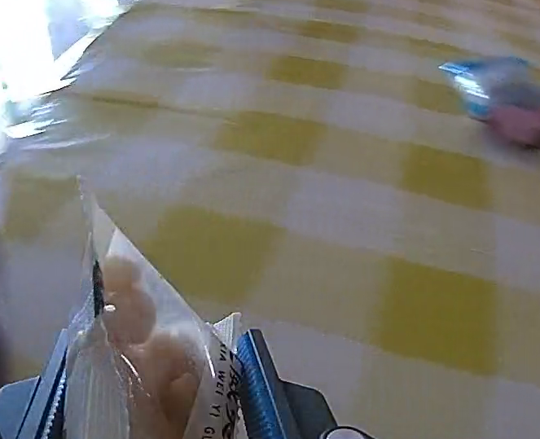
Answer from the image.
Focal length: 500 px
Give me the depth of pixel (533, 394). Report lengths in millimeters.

Somewhere near 189 mm.

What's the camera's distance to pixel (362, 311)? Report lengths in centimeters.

Estimated at 22.1 cm.

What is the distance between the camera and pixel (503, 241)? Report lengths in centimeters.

I'd say 26.2 cm.

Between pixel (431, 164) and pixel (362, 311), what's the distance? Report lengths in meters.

approx 0.136 m

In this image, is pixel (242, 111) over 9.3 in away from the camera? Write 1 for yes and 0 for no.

1

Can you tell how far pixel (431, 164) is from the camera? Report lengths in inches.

Maybe 12.4 in.

